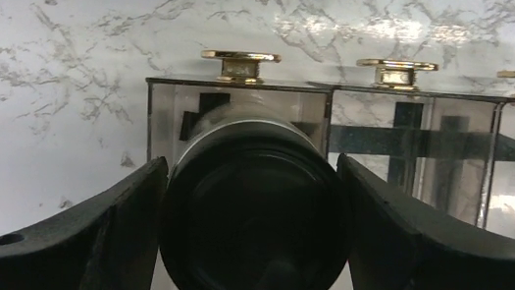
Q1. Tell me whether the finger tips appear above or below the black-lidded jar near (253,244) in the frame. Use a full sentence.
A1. The finger tips appear above the black-lidded jar near (253,244) in the frame.

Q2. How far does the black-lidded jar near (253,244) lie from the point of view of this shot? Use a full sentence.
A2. From the lens, the black-lidded jar near (253,244) is about 11.0 cm away.

